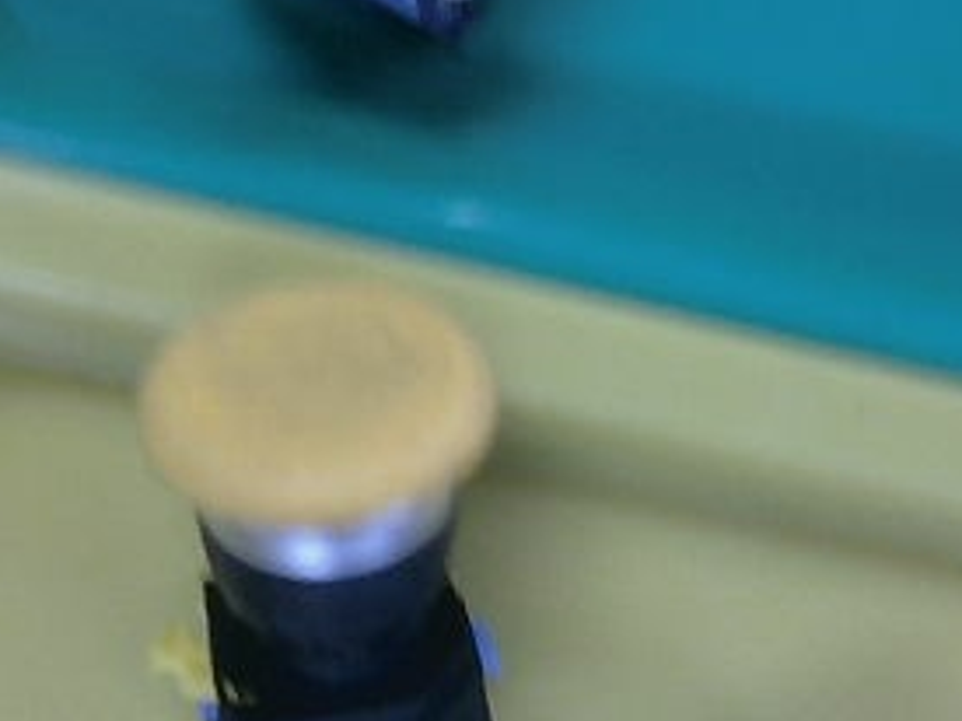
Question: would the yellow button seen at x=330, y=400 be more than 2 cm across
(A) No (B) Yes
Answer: B

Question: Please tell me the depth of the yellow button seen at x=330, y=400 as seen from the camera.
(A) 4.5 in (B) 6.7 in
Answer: B

